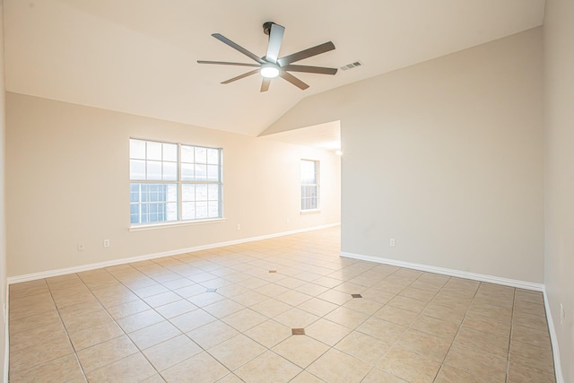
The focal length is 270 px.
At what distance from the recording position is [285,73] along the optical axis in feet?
10.1

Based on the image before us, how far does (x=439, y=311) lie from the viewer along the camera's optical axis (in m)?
2.68

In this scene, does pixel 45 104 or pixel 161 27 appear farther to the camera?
pixel 45 104

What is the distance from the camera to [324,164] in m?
8.61

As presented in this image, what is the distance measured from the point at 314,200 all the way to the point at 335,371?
6.72 meters

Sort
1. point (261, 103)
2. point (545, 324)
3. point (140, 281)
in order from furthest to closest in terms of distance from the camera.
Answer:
point (261, 103) → point (140, 281) → point (545, 324)

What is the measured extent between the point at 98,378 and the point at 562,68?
149 inches

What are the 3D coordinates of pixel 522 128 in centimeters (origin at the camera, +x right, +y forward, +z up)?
(284, 321, 76)

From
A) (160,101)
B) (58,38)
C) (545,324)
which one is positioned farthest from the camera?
(160,101)

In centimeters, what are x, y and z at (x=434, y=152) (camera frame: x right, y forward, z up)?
(214, 385, 57)

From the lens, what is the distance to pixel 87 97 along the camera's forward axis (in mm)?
3930

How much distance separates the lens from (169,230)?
5043 mm

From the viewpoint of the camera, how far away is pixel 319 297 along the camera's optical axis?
3.07 meters

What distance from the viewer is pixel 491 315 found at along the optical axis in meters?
2.59

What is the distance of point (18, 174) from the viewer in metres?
3.57

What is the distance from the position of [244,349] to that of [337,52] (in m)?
3.66

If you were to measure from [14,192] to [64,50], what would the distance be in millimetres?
1993

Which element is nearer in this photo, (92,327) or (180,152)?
(92,327)

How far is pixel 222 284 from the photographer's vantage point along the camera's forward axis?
349cm

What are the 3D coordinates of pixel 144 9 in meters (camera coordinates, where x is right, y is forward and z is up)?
(-1.46, 2.73, 1.87)

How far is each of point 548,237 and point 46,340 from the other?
4.82 meters

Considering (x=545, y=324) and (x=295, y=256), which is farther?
(x=295, y=256)

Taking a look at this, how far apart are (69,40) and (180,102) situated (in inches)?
66.7
